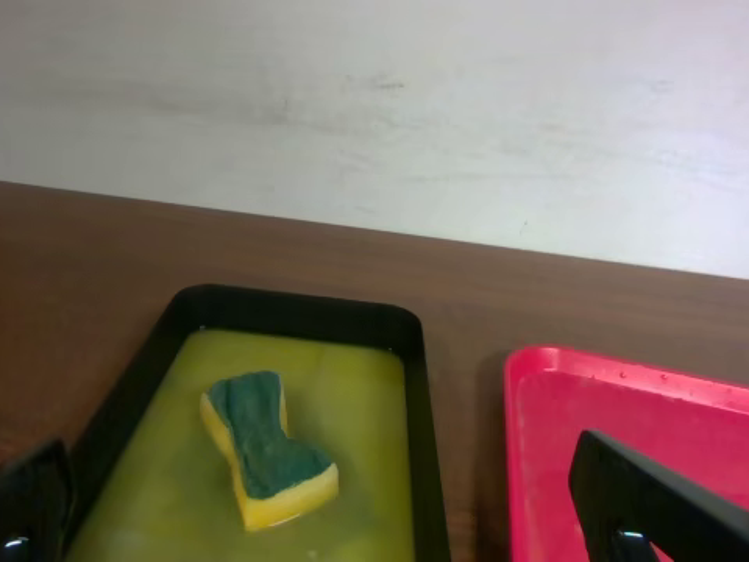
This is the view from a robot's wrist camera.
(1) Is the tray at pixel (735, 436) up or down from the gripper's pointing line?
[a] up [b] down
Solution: b
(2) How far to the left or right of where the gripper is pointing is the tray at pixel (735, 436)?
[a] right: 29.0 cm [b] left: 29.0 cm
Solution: a
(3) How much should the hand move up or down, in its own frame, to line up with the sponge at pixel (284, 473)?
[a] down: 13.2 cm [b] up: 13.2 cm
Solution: a
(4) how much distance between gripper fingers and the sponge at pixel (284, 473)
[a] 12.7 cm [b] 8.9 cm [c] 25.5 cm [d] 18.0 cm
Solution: d
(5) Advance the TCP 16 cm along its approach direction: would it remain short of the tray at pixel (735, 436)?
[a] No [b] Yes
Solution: b
